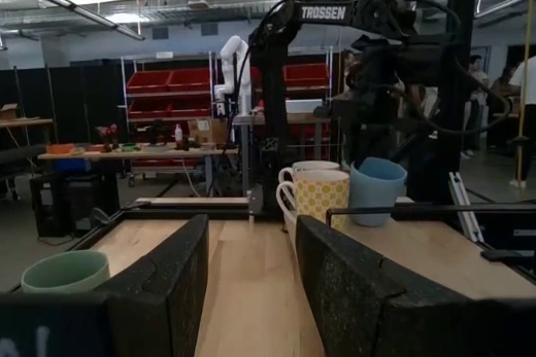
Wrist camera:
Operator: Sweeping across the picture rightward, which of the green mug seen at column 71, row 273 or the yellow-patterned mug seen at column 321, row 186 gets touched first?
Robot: The green mug.
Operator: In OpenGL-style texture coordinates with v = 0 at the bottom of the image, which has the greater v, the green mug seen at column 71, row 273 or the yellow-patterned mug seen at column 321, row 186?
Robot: The yellow-patterned mug.
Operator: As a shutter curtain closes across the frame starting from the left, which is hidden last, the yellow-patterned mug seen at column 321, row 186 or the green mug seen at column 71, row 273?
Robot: The yellow-patterned mug.
